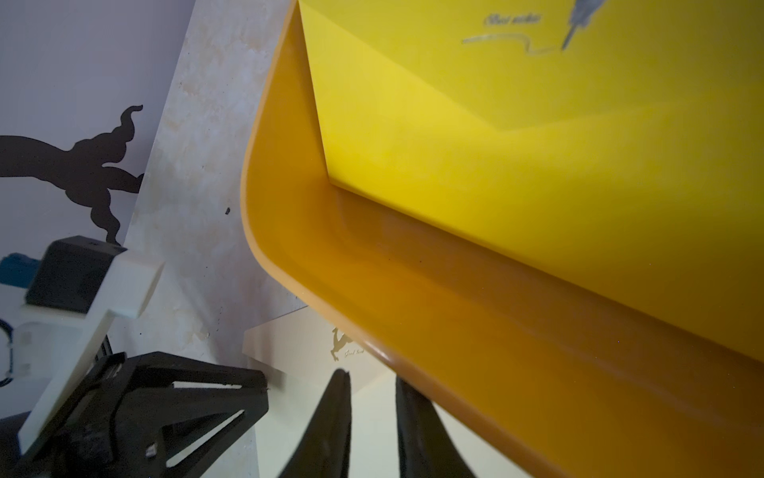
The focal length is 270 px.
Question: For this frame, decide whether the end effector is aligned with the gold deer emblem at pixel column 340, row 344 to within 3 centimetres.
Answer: Nope

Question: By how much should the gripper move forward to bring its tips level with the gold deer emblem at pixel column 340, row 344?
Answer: The approach depth from the fingertips to the gold deer emblem at pixel column 340, row 344 is about 66 millimetres.

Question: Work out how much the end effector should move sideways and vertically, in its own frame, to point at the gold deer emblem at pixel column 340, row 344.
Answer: The sideways and vertical offset from the gripper's axis to the gold deer emblem at pixel column 340, row 344 is 23 millimetres left and 57 millimetres down.

